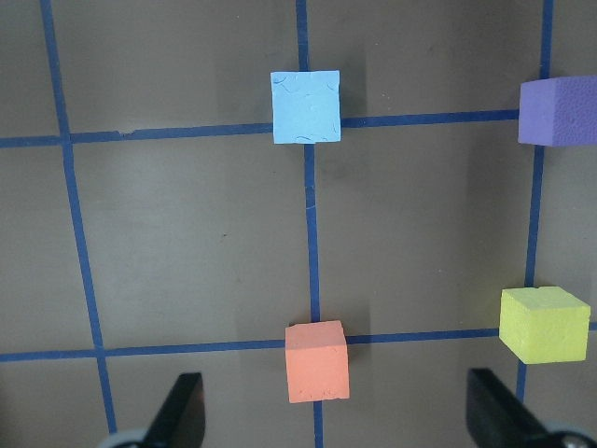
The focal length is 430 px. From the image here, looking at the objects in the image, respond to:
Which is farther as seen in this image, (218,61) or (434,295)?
(434,295)

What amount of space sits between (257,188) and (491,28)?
0.900 ft

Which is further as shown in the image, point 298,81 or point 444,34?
point 444,34

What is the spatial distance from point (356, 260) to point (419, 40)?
8.98 inches

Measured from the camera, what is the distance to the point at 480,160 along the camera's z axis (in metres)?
0.444

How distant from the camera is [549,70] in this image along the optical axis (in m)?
0.425

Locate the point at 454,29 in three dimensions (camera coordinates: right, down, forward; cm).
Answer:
(14.8, -18.7, 41.5)

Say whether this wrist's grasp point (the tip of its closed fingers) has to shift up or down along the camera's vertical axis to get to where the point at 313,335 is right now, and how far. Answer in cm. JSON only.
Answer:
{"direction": "down", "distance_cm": 5.8}

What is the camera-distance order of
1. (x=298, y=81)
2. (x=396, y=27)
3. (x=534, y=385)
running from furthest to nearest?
(x=534, y=385), (x=396, y=27), (x=298, y=81)

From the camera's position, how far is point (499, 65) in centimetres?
42.3

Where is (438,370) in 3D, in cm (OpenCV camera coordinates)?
(15.8, 16.7, 49.6)

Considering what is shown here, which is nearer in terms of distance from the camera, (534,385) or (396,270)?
(396,270)

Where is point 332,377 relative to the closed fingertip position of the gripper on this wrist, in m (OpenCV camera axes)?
(0.020, 0.094, 0.270)

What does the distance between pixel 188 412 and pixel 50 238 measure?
40.3cm

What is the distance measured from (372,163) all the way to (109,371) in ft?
1.224

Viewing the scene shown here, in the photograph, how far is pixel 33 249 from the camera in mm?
458

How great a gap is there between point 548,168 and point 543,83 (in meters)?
0.097

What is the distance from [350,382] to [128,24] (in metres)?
0.440

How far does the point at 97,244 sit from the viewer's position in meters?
0.458

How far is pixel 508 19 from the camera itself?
0.414 m

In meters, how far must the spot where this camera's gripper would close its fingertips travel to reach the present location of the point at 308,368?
0.280

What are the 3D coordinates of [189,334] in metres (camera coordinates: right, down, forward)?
(-0.123, 0.123, 0.483)

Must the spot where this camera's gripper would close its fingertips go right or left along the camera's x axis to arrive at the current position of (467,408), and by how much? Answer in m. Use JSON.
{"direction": "right", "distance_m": 0.044}

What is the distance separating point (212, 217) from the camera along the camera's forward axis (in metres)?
0.454

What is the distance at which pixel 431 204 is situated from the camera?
17.87 inches

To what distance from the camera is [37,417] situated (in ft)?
1.654

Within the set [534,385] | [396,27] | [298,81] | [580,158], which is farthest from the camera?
[534,385]
